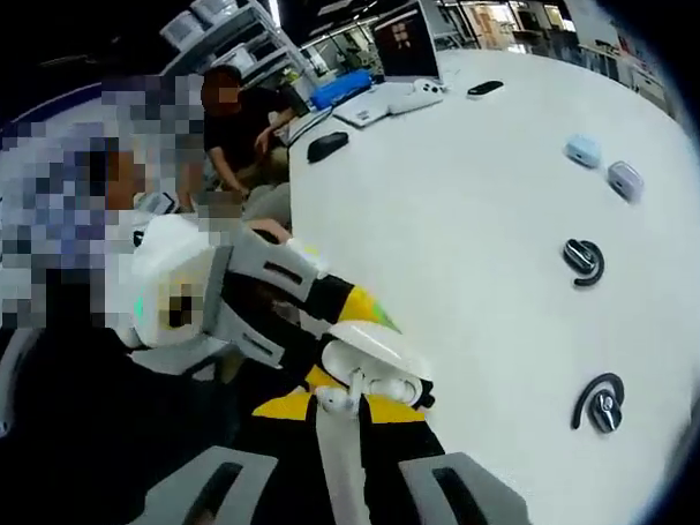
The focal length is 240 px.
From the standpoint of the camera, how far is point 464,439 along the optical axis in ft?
0.367

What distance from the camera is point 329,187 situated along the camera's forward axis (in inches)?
15.00

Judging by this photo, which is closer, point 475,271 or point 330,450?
point 330,450

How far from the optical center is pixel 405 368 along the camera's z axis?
0.108m

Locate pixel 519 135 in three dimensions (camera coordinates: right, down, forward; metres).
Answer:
(0.242, -0.186, 0.250)

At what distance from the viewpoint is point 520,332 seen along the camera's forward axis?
135mm

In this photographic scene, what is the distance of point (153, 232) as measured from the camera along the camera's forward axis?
4.21 inches

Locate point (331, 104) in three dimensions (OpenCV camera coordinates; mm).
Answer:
(-68, -641, 833)

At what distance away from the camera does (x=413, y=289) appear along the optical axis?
0.657 feet

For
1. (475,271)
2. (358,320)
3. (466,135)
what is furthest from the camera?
(466,135)

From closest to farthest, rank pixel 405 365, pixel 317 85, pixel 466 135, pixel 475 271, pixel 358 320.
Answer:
pixel 405 365 < pixel 358 320 < pixel 475 271 < pixel 466 135 < pixel 317 85

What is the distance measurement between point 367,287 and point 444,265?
73 millimetres

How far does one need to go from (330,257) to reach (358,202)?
0.300 ft

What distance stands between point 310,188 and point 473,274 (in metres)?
0.319

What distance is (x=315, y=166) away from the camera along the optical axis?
0.471 m

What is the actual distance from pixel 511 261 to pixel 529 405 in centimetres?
11.3

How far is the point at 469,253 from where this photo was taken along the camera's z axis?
193mm

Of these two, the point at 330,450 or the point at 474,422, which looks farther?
the point at 330,450

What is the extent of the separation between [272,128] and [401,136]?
993 millimetres

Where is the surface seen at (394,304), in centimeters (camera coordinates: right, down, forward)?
(3.8, 3.5, 20.0)

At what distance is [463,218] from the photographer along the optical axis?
8.61 inches

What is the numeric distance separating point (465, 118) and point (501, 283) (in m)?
0.329

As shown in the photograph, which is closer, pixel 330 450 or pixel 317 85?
pixel 330 450
